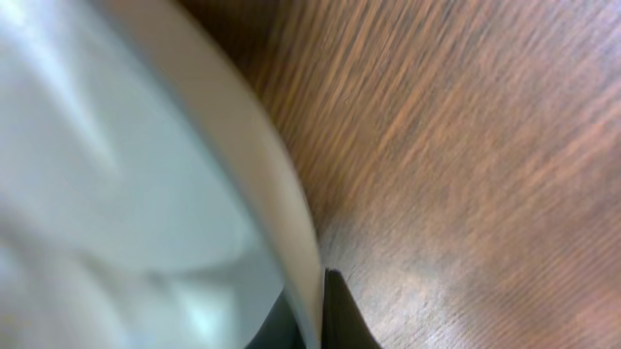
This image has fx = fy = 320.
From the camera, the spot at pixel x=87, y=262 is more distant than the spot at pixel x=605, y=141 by 0.078m.
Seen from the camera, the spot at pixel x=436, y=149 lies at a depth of 0.083m.
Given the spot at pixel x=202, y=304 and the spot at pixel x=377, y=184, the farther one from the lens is the spot at pixel x=202, y=304.
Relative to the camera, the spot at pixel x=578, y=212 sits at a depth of 0.080m.
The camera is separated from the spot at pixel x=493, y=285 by 0.098m.
